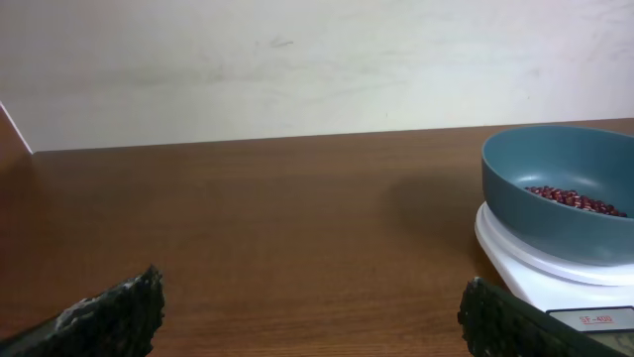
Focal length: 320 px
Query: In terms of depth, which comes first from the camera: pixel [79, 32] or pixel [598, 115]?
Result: pixel [79, 32]
